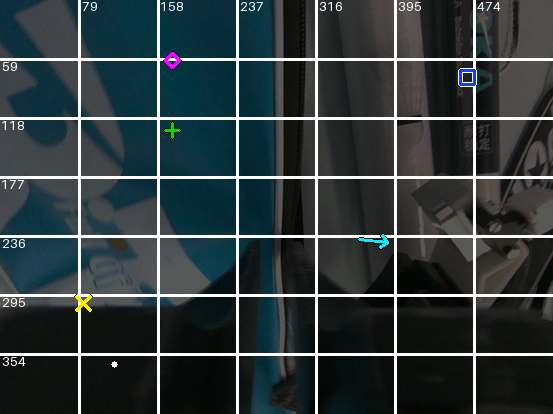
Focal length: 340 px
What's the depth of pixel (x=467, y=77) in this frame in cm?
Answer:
34.0
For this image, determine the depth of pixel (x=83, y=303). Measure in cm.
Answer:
19.3
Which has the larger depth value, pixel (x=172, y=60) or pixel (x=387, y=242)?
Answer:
pixel (x=387, y=242)
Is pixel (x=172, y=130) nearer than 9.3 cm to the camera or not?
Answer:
no
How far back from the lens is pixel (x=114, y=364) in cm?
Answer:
3.1
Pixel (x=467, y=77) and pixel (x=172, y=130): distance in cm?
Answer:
30.5
